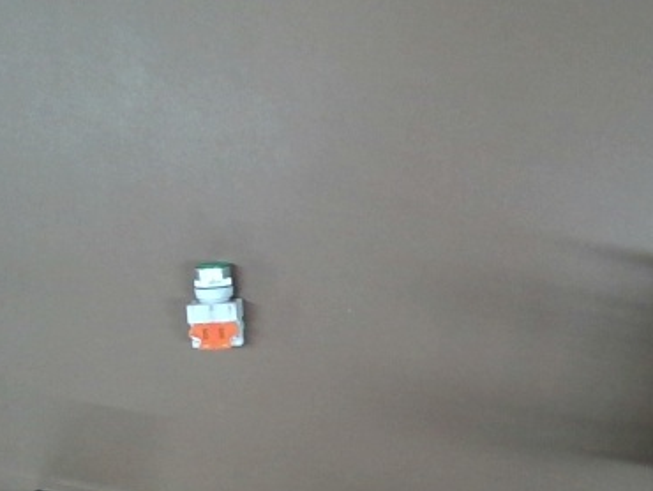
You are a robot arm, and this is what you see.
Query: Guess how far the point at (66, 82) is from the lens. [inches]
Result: 20.9 inches
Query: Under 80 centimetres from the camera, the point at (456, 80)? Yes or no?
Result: yes
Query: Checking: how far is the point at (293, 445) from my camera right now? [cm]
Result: 54.5 centimetres
